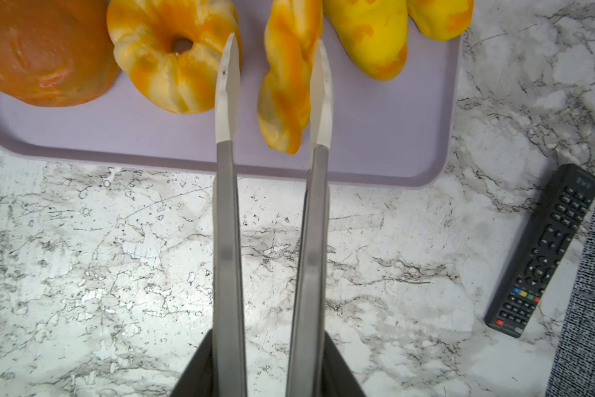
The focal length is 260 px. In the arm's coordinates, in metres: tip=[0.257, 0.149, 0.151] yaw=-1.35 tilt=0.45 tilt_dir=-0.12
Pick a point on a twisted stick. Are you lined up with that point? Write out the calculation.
Twisted stick: at (286, 78)
Spot straight below the gripper: (267, 346)
Error right in the picture ≈ 0.025 m
Error up in the picture ≈ 0.119 m
Picture right, in the arm's axes = (cos(yaw), sin(yaw)) = (cos(-1.35), sin(-1.35)) = (0.219, -0.976)
Picture up, in the arm's axes = (-sin(yaw), cos(yaw)) = (0.976, 0.219)
Move = error right * picture right + error up * picture up = 0.025 * (0.219, -0.976) + 0.119 * (0.976, 0.219) = (0.122, 0.002) m
New position = tip + move = (0.257, 0.149) + (0.122, 0.002) = (0.379, 0.151) m
Distance to move = sqrt(0.122^2 + 0.002^2) = 0.122 m
Lined up (within 0.02 m)? 0.122 >= 0.02, so no
